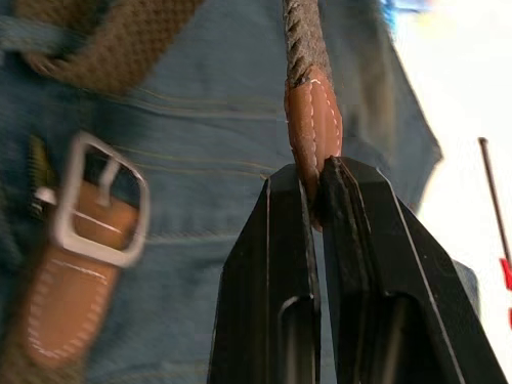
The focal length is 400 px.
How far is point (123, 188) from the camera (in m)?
0.18
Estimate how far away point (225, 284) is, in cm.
6.3
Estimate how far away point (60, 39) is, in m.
0.16
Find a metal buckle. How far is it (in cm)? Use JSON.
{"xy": [64, 236], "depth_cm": 14.4}
